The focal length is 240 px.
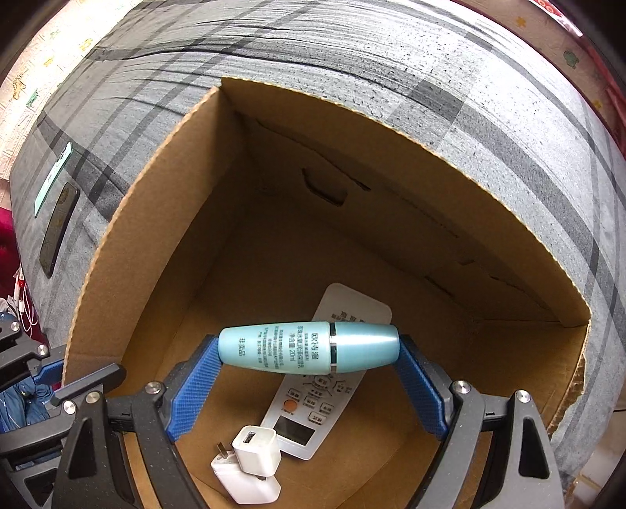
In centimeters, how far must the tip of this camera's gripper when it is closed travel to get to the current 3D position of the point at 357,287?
6.0

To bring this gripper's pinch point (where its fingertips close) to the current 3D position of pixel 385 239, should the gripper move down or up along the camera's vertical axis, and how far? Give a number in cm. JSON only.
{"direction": "up", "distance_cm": 5.7}

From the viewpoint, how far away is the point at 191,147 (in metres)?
0.09

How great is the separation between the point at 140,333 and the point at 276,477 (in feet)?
0.55

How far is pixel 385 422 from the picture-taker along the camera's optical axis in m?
0.16

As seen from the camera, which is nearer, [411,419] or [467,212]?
[467,212]

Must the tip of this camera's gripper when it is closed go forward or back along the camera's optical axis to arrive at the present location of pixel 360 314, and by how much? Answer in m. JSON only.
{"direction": "forward", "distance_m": 0.020}

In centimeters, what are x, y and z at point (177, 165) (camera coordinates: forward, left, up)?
(9.1, 6.1, 4.9)

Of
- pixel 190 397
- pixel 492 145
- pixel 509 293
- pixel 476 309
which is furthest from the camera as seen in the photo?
pixel 492 145

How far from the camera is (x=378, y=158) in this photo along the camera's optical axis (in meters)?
0.09

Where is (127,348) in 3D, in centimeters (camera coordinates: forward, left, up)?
(11.9, 11.8, -5.0)

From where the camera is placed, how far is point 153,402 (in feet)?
0.20

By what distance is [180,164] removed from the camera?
0.304 ft

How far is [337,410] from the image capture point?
0.476 feet

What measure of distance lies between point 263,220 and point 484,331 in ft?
0.65

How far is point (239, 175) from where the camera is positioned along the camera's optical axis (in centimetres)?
14.0

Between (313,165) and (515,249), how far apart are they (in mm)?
104

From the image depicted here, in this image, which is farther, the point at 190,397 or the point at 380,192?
the point at 380,192

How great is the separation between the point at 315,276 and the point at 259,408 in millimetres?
113

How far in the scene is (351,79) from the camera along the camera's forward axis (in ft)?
0.67

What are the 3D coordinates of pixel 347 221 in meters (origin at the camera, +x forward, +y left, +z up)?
(0.154, -0.025, 0.033)

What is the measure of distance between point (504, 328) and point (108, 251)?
236 mm

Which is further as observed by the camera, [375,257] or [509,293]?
[375,257]

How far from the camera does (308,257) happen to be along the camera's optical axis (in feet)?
0.58

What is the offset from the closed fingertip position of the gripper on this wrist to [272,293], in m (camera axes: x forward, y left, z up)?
(0.048, 0.028, 0.020)

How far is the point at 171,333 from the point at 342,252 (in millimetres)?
153

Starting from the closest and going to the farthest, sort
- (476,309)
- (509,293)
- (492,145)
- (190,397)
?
(190,397)
(509,293)
(476,309)
(492,145)
